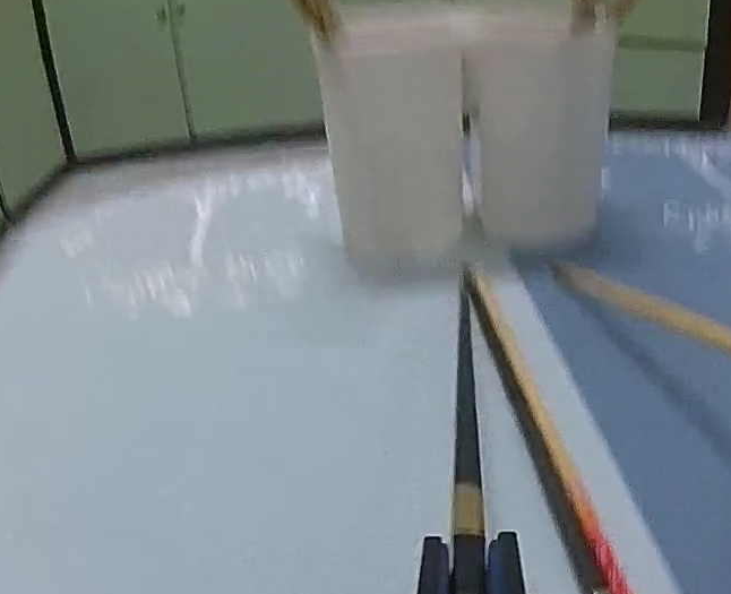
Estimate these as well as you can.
Input: Quick check: how far is the surface at <72, 438> from the surface at <139, 13> (m)?
Output: 1.996 meters.
Input: Which is nearer in depth, the surface at <562, 36> or the surface at <79, 65>?
Output: The surface at <562, 36>.
Input: Say the depth of the surface at <710, 147>. Answer in m.
Output: 0.486 meters.
Input: distance camera the surface at <139, 13>
Answer in m.
Output: 1.943 meters.
Input: Need the farther of the surface at <34, 316> and the surface at <72, 438> from the camera.
Output: The surface at <34, 316>.
Input: Report the depth value at the surface at <6, 195>. Answer in m.
Output: 1.846 meters.
